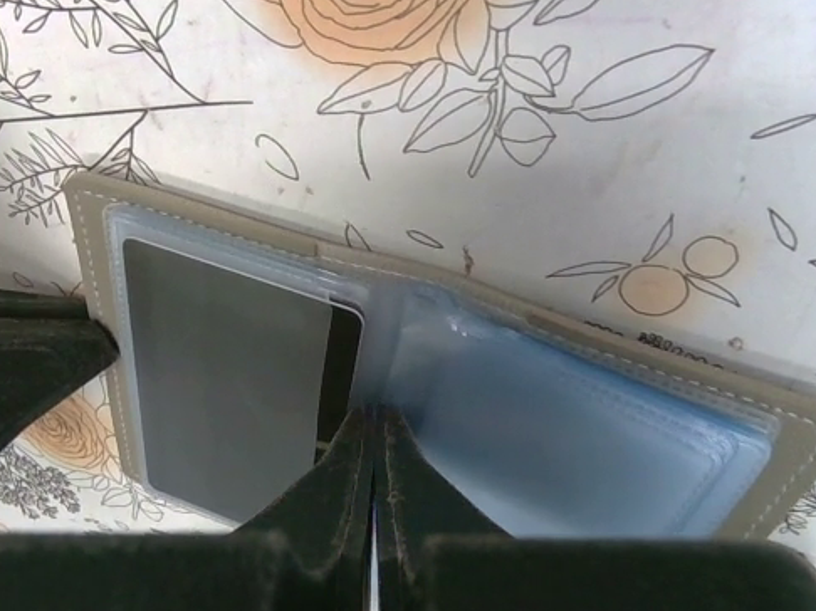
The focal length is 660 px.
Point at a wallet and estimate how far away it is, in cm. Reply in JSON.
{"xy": [256, 326], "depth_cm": 14.7}
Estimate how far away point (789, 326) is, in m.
0.114
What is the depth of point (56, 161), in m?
0.147
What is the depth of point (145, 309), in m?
0.157
